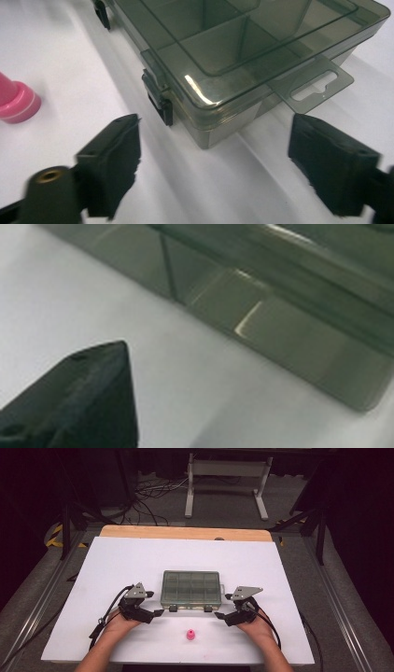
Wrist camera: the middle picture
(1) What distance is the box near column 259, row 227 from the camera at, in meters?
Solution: Looks like 0.095 meters.
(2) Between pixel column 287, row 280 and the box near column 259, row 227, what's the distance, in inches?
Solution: 0.5 inches or so.
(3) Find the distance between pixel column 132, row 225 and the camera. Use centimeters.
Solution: About 12.7 centimeters.
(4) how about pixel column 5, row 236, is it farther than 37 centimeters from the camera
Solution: no
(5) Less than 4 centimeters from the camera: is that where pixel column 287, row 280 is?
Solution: no
